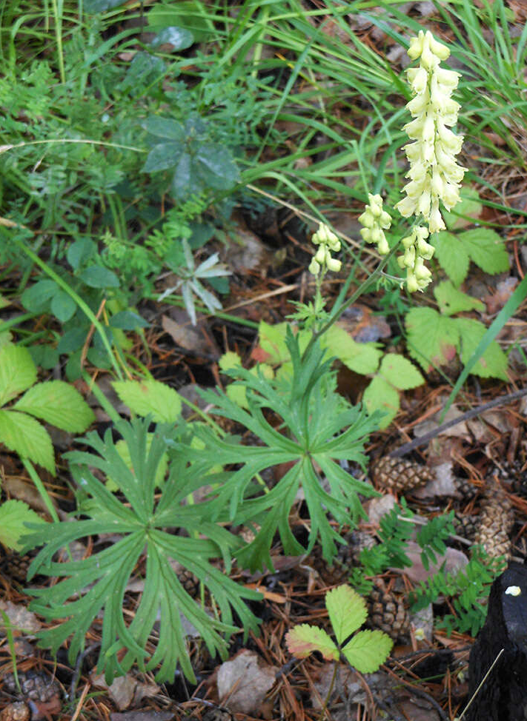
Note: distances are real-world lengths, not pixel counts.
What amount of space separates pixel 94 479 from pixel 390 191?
66.7 inches

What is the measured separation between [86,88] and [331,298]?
148cm

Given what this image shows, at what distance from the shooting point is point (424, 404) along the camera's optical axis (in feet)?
9.11

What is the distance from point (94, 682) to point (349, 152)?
245cm

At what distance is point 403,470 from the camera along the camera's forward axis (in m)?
2.51

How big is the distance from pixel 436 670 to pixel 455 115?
170 cm

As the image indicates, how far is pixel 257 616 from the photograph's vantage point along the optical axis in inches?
89.8

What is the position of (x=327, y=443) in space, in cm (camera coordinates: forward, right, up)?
(205, 21, -27)

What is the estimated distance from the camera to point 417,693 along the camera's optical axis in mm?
2002

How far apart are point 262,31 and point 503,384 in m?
1.90

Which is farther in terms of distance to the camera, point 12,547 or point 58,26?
point 58,26

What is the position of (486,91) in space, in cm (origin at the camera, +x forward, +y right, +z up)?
(282, 99, 120)

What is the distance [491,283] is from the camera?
3.08 meters

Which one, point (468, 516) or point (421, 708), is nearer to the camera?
point (421, 708)

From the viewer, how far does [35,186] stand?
2.57m

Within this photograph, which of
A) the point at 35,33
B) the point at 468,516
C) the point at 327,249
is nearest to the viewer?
the point at 327,249

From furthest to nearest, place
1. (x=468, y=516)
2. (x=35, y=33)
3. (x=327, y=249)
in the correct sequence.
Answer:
(x=35, y=33) → (x=468, y=516) → (x=327, y=249)

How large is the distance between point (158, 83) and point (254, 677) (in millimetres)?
2403

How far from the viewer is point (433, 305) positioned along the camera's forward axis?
9.89 feet

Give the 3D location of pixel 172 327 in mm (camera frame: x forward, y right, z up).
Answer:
(2971, -426, 154)

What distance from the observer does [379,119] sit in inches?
114

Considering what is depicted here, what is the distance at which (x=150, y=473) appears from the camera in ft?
7.14

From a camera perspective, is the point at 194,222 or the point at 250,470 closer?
the point at 250,470
